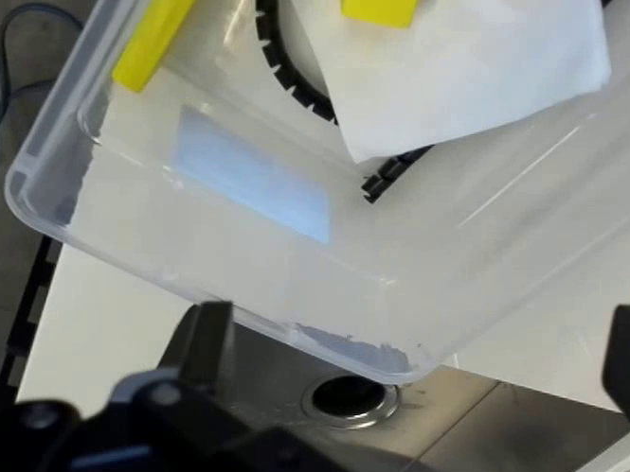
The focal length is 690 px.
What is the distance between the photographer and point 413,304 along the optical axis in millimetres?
460

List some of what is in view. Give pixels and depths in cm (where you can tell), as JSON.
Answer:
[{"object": "clear bin", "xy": [246, 272]}, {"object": "black ribbed coil", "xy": [269, 26], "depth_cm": 31.5}, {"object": "white napkin", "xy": [483, 73], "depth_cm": 33.2}]

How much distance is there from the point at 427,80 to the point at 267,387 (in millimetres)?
288

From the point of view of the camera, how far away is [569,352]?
1.679ft

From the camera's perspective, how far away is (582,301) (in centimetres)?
47.5

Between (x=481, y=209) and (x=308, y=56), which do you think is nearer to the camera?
(x=308, y=56)

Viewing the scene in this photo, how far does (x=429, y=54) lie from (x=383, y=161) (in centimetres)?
7.0

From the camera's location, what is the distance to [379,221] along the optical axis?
0.410 meters

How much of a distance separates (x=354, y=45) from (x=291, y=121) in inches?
2.12

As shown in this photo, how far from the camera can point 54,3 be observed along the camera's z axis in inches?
47.59

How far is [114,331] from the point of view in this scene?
47.0cm

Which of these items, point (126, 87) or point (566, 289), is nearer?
point (126, 87)

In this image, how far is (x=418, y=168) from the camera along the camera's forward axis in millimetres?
386

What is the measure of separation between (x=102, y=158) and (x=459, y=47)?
0.556 ft

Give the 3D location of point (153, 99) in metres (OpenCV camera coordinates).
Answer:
(-0.075, -0.064, 0.324)

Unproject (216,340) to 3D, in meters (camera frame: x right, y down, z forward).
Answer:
(-0.019, 0.021, 0.136)

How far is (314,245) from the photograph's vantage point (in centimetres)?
34.5

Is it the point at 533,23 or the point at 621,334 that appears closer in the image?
the point at 621,334
